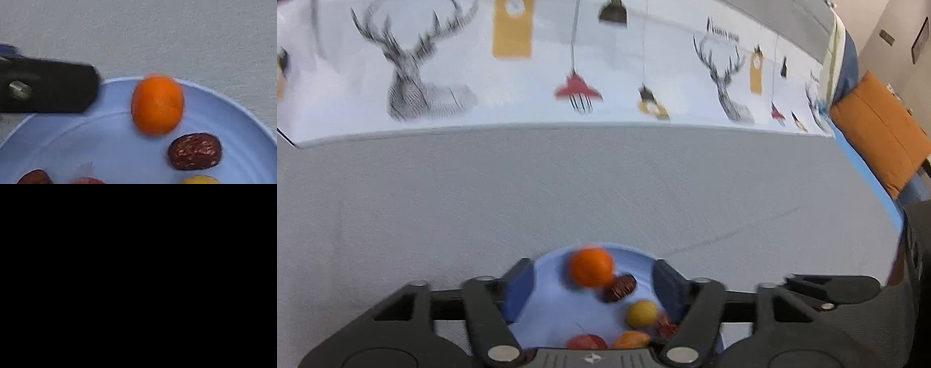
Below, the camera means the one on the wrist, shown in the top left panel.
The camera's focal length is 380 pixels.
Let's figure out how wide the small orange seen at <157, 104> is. 3.3 cm.
